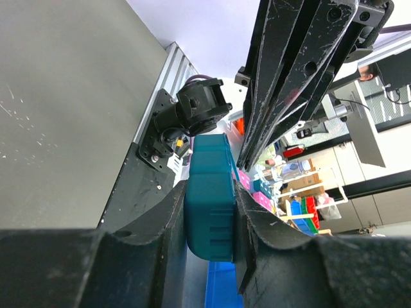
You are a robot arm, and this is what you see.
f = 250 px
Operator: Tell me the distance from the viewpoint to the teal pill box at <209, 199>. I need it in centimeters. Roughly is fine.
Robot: Approximately 11 centimeters.
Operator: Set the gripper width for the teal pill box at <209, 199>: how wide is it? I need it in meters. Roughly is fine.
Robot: Approximately 0.02 meters.
